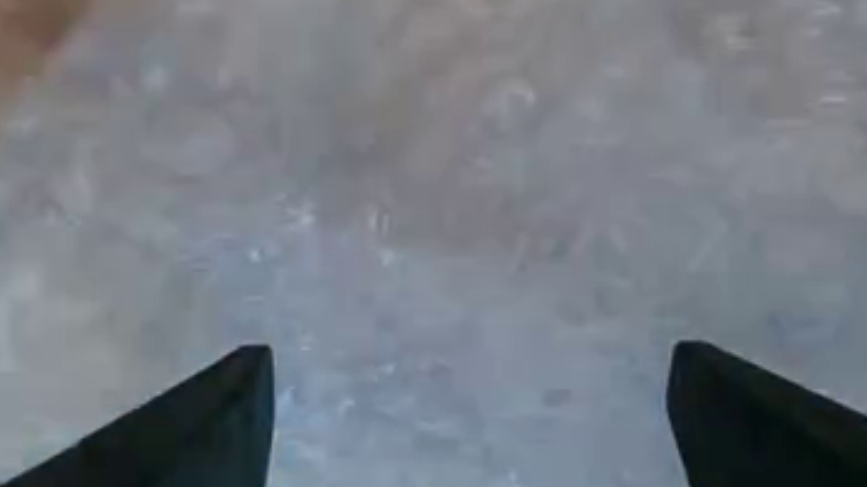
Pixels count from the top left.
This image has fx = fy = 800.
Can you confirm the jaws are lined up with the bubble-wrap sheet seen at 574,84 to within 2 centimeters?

no

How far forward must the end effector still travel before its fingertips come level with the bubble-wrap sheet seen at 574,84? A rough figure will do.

4 centimeters

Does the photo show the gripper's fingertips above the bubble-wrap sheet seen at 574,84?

no

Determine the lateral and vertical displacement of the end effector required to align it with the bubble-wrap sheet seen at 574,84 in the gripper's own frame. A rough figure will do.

right by 2 centimeters; up by 3 centimeters

